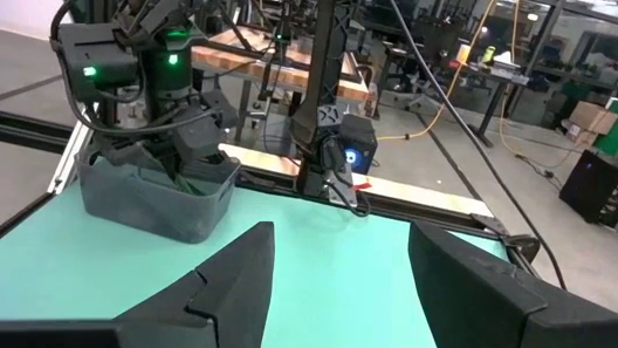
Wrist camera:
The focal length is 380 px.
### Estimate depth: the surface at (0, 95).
2.52m

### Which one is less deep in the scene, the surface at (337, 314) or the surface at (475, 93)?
The surface at (337, 314)

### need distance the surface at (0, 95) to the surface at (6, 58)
0.80m

